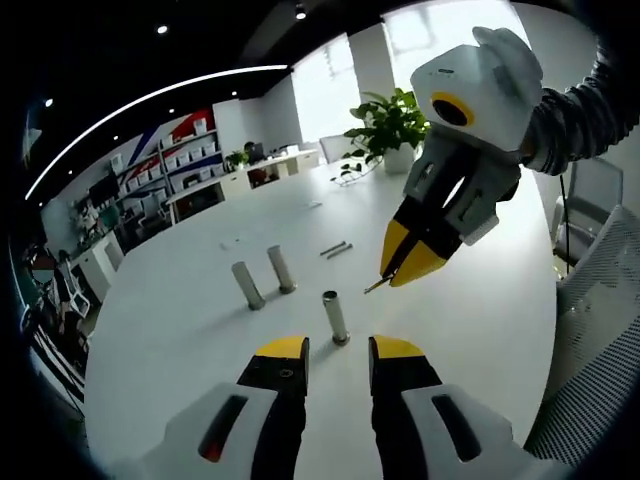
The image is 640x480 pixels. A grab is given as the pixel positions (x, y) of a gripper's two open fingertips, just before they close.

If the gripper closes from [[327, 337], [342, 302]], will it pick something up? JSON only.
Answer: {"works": true}

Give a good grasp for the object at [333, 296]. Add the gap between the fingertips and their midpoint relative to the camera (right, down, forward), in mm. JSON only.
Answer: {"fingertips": [[317, 323], [354, 314]], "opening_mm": 35, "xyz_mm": [2, 68, 187]}

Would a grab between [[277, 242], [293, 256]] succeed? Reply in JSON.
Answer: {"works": false, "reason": "misses"}

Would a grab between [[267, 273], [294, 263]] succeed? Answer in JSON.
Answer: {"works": true}

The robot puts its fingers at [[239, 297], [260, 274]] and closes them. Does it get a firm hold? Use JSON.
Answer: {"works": true}

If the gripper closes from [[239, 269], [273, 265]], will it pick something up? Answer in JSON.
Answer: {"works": false, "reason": "misses"}

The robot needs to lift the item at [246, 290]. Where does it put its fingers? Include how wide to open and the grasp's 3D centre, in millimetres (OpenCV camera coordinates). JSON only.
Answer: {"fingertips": [[231, 293], [262, 277]], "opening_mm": 46, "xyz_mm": [-109, 52, 248]}

